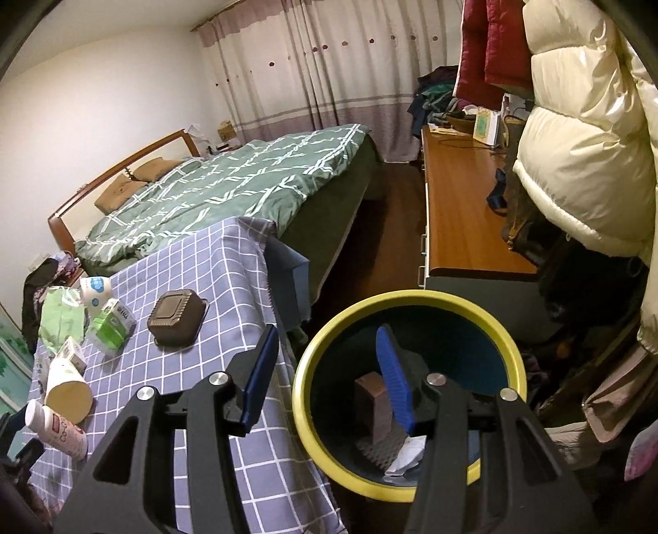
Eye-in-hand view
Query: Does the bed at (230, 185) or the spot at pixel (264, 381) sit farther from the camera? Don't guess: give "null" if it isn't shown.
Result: The bed at (230, 185)
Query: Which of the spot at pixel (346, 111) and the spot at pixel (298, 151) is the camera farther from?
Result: The spot at pixel (346, 111)
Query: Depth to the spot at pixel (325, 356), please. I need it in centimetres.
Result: 27.2 centimeters
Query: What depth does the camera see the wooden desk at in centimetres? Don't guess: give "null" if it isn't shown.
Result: 64.6 centimeters
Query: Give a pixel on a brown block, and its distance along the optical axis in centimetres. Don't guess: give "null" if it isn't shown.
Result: (376, 406), 31.6 centimeters
